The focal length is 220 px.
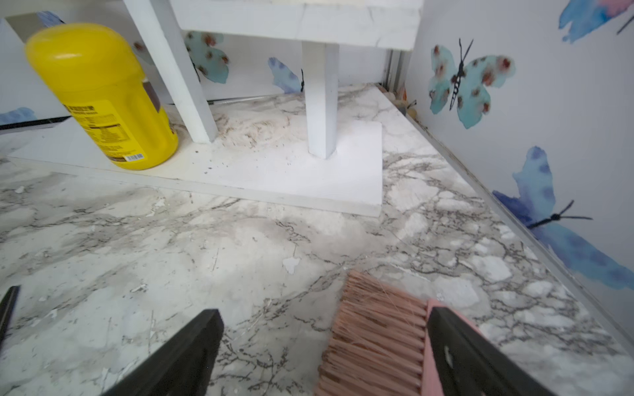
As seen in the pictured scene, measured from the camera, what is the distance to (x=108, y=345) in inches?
6.22

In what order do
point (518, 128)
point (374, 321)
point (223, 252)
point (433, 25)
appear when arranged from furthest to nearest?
point (433, 25) > point (518, 128) > point (223, 252) > point (374, 321)

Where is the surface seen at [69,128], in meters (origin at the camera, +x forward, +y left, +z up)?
(0.319, 0.358, 0.092)

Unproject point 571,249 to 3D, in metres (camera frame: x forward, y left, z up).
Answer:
(0.229, -0.261, -0.051)

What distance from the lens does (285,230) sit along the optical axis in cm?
21.8

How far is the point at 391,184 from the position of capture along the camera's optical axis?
25.5cm

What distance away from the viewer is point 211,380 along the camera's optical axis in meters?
0.144

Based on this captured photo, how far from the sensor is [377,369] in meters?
0.142

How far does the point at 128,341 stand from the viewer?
0.523ft

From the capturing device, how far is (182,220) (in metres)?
0.228

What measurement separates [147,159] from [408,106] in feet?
1.441

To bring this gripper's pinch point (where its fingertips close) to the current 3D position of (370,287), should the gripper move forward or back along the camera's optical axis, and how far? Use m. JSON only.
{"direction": "forward", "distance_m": 0.081}

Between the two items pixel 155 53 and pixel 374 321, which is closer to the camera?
pixel 374 321

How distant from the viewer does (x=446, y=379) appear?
83 millimetres

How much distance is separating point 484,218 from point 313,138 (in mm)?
192

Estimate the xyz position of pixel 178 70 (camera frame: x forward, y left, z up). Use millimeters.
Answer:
(226, 143, 120)

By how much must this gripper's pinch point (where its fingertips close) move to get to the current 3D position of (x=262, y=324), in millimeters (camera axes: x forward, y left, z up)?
(70, 42, -38)

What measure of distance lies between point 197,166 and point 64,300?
15.1 centimetres

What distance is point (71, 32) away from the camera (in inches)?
7.14

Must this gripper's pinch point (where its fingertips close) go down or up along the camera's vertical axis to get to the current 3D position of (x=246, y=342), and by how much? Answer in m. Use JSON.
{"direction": "down", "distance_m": 0.046}

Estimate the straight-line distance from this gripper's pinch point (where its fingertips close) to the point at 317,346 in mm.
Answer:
77

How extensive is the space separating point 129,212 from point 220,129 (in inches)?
5.56

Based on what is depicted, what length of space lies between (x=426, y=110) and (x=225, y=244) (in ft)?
1.271

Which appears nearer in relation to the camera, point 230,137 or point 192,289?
point 192,289

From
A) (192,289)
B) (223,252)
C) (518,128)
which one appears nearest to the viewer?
(192,289)

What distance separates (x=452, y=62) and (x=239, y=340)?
41.6 centimetres

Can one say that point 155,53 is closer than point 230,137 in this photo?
Yes
